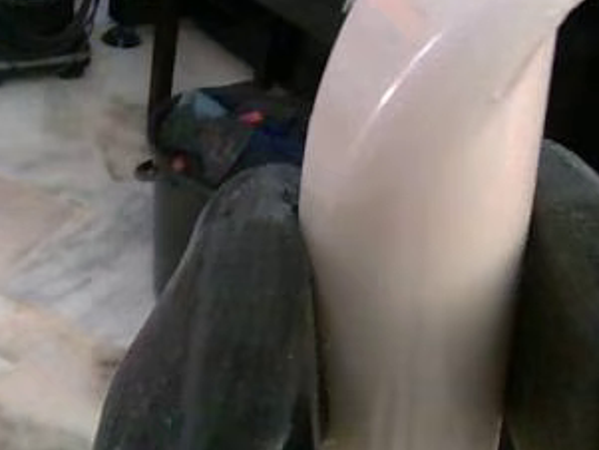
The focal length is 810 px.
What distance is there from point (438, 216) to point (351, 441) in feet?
0.100

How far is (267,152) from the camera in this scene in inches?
38.59

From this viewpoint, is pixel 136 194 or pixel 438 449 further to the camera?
pixel 136 194

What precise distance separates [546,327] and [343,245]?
19mm

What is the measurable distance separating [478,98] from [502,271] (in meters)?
0.018

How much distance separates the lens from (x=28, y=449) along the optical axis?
3.013 ft

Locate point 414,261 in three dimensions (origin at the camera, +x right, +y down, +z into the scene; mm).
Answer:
(10, 3, 68)

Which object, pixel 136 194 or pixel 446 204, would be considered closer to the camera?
pixel 446 204

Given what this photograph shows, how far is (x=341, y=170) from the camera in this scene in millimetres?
67

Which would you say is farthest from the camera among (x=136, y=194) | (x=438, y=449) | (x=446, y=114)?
(x=136, y=194)

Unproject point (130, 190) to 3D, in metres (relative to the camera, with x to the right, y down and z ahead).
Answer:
(-0.276, -0.058, 1.302)

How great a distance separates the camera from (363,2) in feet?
0.220

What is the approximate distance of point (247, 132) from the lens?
992 mm

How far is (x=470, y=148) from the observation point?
0.063m

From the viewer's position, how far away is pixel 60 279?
1121 mm

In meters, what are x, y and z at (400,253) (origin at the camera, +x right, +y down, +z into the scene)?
(0.008, 0.002, 0.068)

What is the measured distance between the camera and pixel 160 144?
979 millimetres

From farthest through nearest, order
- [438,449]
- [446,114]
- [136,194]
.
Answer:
[136,194], [438,449], [446,114]

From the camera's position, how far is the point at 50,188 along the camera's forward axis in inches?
50.01

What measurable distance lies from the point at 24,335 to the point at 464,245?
3.420 feet

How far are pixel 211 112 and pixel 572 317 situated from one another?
0.987m

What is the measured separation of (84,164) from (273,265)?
51.84 inches

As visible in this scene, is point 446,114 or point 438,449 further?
point 438,449
